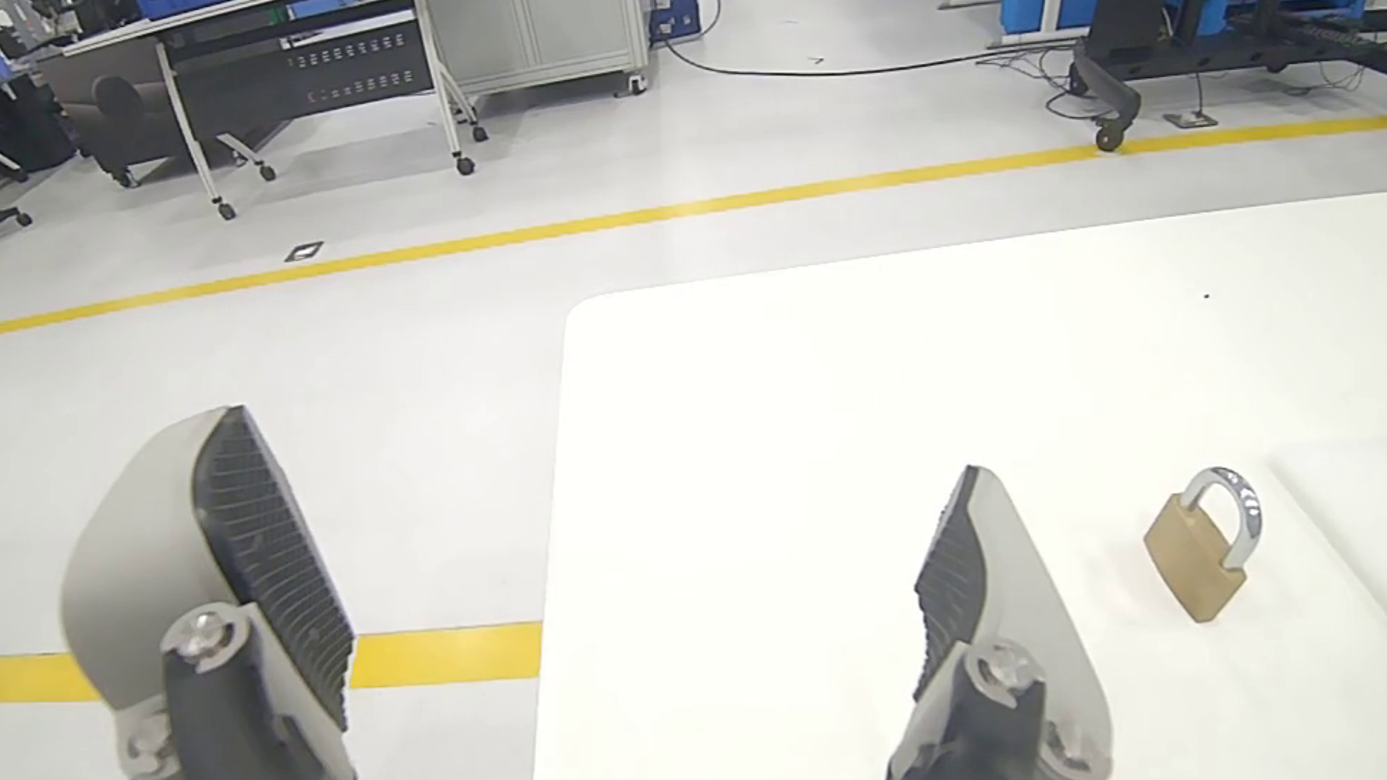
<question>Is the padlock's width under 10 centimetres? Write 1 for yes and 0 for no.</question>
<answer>1</answer>
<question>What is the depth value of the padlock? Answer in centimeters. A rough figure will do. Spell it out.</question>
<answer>Twenty-seven centimetres.</answer>
